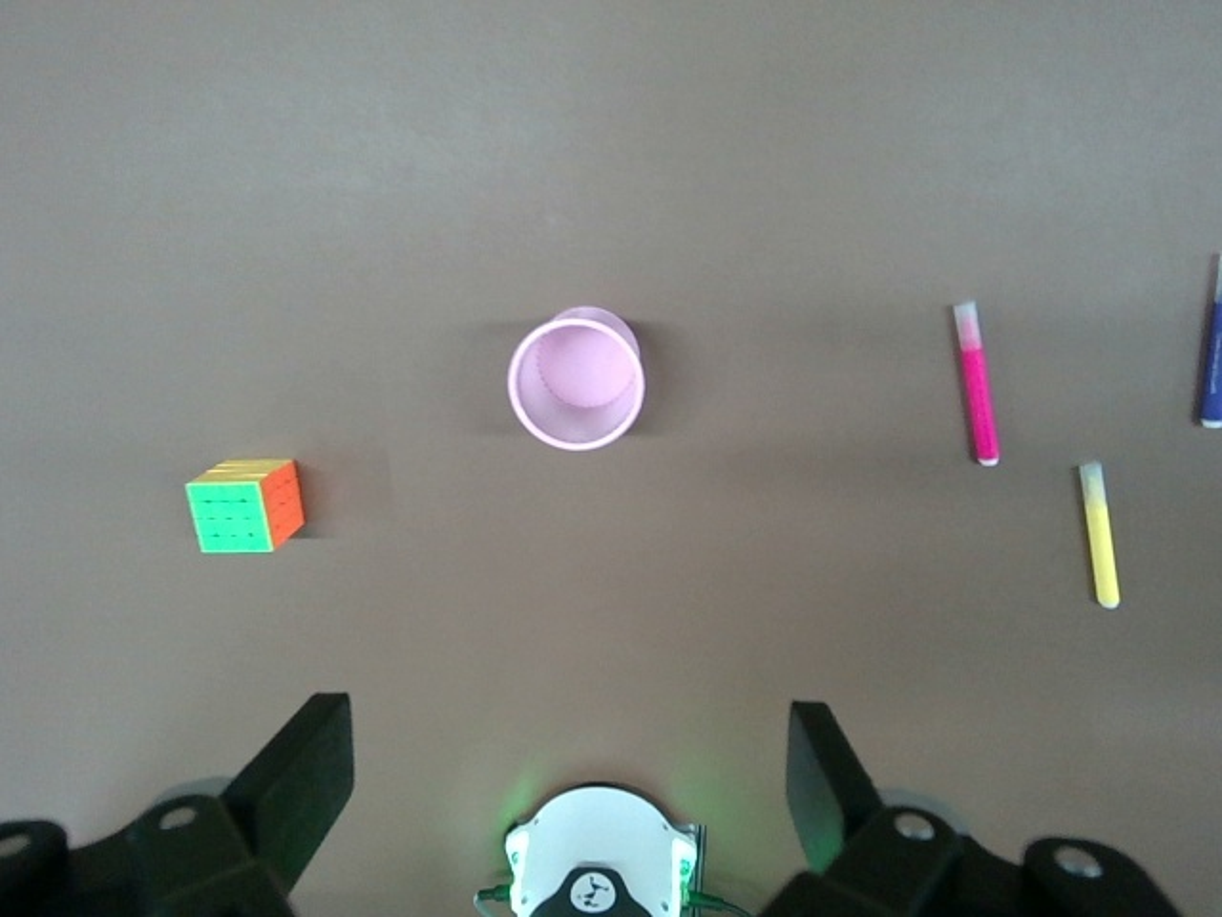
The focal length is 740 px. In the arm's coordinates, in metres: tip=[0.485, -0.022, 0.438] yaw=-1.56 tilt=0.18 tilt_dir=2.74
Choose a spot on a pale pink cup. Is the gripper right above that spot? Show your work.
Pale pink cup: pixel (575, 371)
Where the gripper would land: (643, 405)
Offset right in the picture: about -0.053 m
Offset up in the picture: about 0.030 m
Picture right, in the arm's axes = (cos(yaw), sin(yaw)) = (cos(-1.56), sin(-1.56)) = (0.011, -1.000)
Picture up, in the arm's axes = (-sin(yaw), cos(yaw)) = (1.000, 0.011)
Move = offset right * picture right + offset up * picture up = -0.053 * (0.011, -1.000) + 0.030 * (1.000, 0.011) = (0.029, 0.053) m
Goal = tip + move = (0.485, -0.022) + (0.029, 0.053) = (0.514, 0.031) m
Length of the move = sqrt(0.029^2 + 0.053^2) = 0.060 m
Lined up (within 0.02 m)? 0.060 >= 0.02, so no
